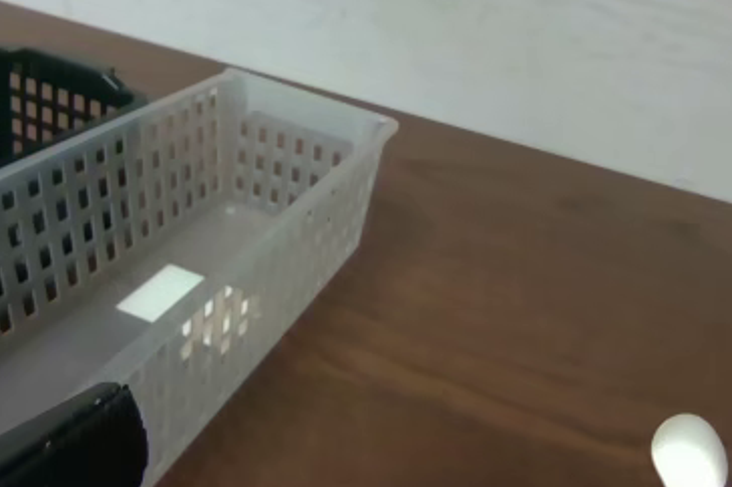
- Sharing only one half of the picture, left or right, which half would mostly leave out the white basket at (181, 218)?
- Right.
- Would turning the camera to the right make the white basket at (181, 218) drift toward the edge of the frame?
- Yes.
- Could the gripper sweep through the whole right half of the photo and hit the spoon at (690, 459)?
- Yes.
